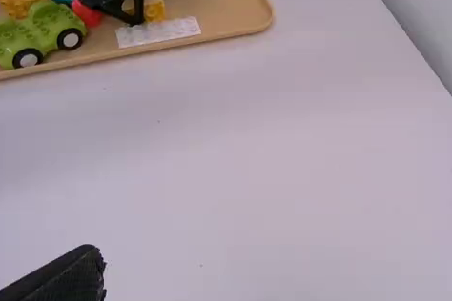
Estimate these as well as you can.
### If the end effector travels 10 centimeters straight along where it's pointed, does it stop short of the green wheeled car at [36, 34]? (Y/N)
Y

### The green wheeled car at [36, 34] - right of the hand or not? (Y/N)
N

